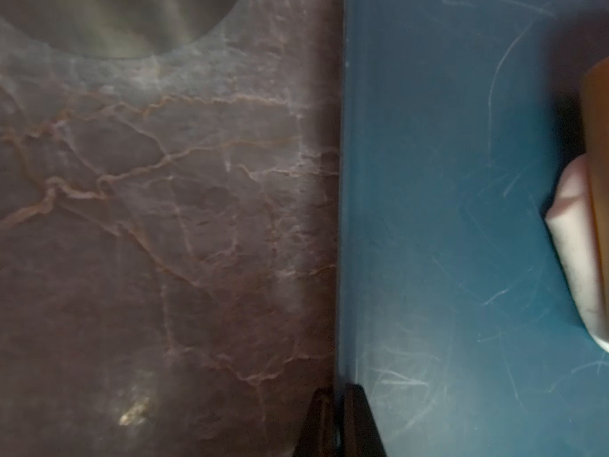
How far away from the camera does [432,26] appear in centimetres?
10.0

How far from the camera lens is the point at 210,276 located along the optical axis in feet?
0.312

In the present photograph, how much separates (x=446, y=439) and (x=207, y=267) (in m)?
0.096

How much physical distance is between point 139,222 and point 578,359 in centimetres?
15.9

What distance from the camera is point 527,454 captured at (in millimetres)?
100

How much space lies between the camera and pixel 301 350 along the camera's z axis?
0.098m

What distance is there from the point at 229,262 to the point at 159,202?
0.085 ft

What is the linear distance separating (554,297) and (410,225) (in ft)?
0.207

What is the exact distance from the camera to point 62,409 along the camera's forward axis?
3.58 inches

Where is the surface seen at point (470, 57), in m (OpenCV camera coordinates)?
(0.059, -0.057, 0.101)

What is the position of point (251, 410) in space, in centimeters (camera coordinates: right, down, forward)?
(-1.6, 5.3, 9.6)

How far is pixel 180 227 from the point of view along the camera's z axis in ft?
0.310

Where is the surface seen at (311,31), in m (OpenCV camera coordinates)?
(0.003, -0.060, 0.099)

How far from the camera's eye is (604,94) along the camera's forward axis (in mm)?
82

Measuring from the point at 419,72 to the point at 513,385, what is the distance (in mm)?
109

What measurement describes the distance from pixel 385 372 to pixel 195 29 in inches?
4.51

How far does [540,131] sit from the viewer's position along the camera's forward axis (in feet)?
0.336

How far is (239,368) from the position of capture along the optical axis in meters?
0.096
